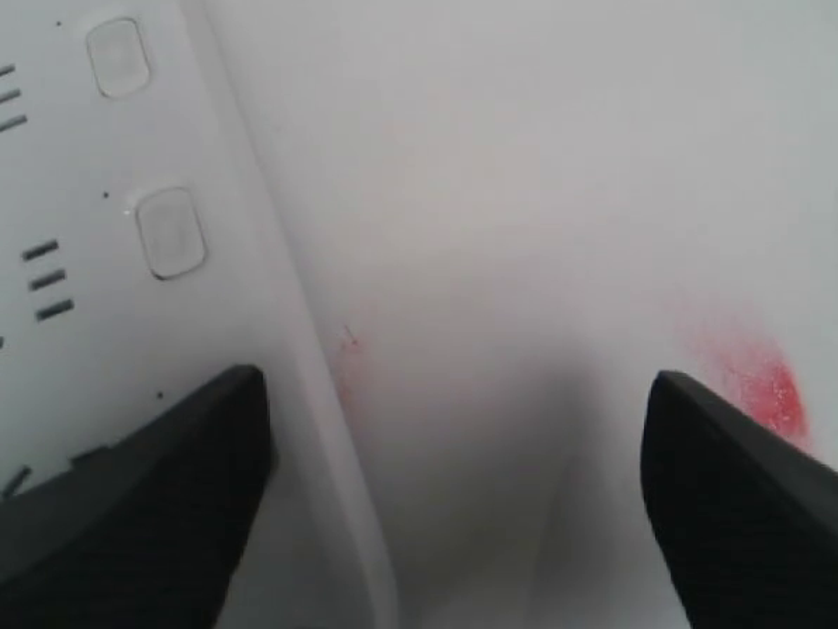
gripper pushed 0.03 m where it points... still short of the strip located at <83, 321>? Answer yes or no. no
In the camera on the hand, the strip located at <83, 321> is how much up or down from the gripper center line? 0.019 m up
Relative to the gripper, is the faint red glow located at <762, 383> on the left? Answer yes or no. no
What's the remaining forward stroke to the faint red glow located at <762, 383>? ~0.024 m
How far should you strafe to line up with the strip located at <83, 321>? 0.067 m to the left
